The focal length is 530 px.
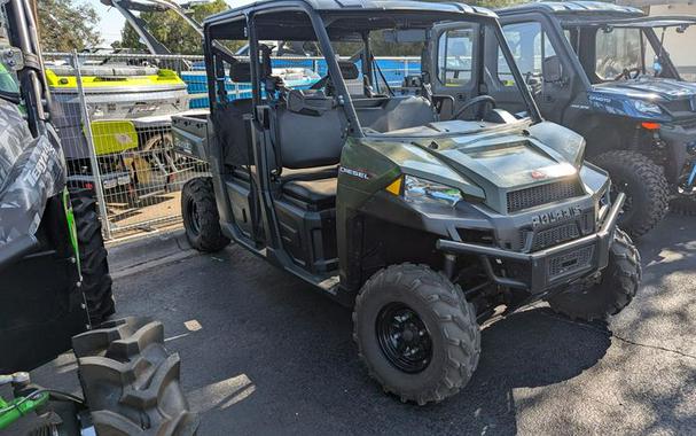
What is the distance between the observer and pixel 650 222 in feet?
16.8

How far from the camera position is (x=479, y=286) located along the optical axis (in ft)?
10.0

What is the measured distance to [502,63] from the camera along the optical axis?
20.1ft

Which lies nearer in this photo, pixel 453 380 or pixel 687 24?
pixel 453 380

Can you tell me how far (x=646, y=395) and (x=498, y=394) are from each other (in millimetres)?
803

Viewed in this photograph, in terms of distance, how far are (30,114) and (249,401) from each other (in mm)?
1849

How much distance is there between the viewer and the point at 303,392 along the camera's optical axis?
3.06 meters

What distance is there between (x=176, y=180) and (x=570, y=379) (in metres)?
5.71

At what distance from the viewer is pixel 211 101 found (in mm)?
4613

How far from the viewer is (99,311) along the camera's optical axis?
3441 mm

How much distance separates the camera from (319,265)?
11.7 feet

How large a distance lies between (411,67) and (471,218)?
35.6ft

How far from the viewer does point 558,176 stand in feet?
9.32

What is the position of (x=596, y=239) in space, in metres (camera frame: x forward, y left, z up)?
(2.83, -1.33, -0.11)

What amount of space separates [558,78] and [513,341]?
3252 mm

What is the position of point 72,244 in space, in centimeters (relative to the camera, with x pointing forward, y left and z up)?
(210, 109, -11)

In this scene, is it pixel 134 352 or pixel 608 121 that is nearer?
pixel 134 352

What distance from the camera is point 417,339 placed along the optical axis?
9.30ft

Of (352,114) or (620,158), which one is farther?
(620,158)

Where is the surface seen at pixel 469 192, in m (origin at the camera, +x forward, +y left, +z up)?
(2.65, -0.61, 0.13)

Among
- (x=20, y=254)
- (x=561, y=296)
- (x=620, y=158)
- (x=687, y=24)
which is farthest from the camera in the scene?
(x=687, y=24)

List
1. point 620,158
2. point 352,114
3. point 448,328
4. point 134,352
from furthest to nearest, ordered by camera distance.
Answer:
point 620,158 > point 352,114 > point 448,328 > point 134,352

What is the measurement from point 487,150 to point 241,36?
7.86ft
